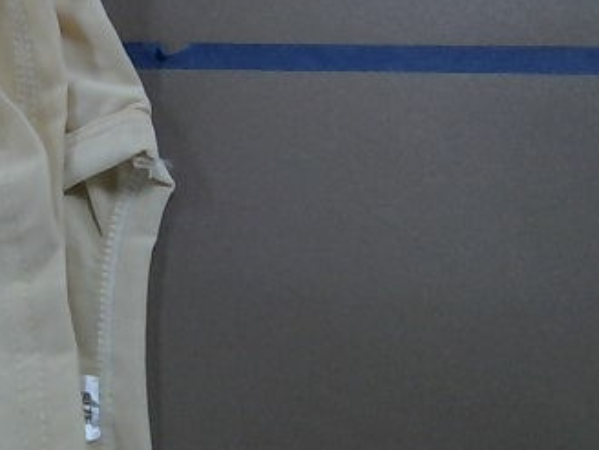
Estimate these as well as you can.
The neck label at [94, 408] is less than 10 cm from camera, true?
No.
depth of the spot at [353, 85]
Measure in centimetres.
29.2 cm.
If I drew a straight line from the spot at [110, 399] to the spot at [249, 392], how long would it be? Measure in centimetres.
4.4 cm.
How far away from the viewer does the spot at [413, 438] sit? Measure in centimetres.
26.5 cm.
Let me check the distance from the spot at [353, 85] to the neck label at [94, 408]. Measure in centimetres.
13.8 cm.
